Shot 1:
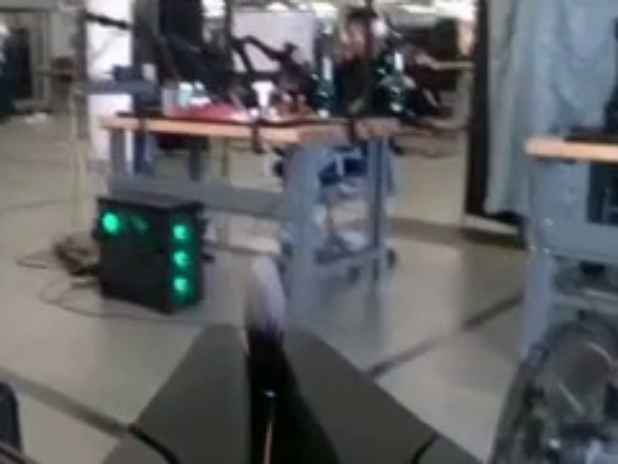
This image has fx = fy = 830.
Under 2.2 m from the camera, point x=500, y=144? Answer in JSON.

{"answer": false}

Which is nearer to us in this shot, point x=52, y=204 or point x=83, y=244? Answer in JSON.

{"answer": "point x=83, y=244"}

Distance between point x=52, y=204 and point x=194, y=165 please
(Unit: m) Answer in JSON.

{"answer_m": 1.75}

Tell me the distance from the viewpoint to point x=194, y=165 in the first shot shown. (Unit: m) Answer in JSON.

{"answer_m": 4.07}

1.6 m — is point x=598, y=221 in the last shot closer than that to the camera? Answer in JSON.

{"answer": false}

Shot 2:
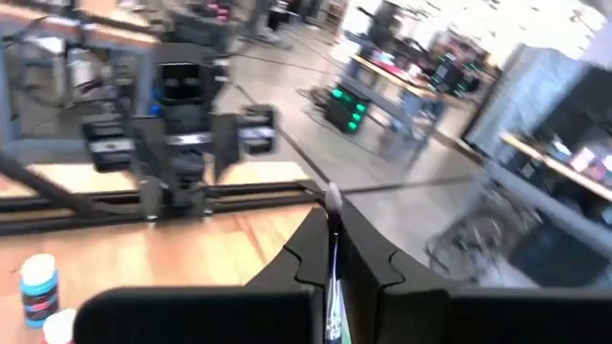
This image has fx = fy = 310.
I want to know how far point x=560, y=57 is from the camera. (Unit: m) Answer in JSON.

{"answer_m": 4.00}

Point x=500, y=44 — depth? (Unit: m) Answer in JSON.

{"answer_m": 4.56}

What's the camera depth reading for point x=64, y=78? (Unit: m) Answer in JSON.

{"answer_m": 2.19}

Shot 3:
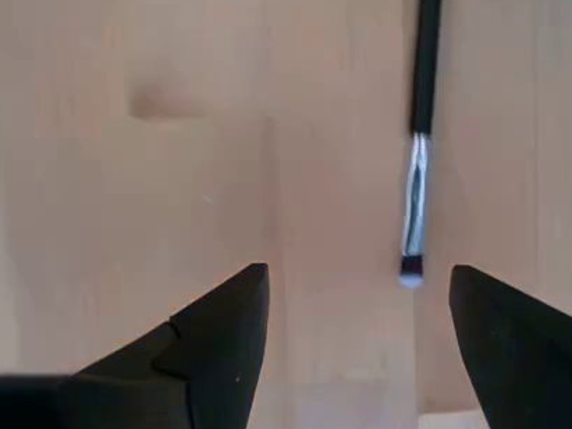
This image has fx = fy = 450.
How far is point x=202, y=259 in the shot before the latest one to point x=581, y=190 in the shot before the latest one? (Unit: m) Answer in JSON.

{"answer_m": 3.12}

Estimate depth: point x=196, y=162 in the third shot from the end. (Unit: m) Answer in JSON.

{"answer_m": 4.07}

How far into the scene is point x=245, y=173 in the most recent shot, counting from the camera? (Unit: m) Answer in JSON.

{"answer_m": 0.16}

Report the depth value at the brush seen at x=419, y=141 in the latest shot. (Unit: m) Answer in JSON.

{"answer_m": 0.15}

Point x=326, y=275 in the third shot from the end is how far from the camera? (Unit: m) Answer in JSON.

{"answer_m": 3.71}

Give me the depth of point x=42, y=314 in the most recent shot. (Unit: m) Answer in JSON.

{"answer_m": 0.17}

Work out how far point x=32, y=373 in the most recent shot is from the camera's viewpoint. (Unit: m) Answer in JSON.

{"answer_m": 0.17}

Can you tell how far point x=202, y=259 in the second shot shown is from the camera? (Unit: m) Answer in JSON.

{"answer_m": 0.56}

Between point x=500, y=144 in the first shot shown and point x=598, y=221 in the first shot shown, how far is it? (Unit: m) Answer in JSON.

{"answer_m": 2.23}

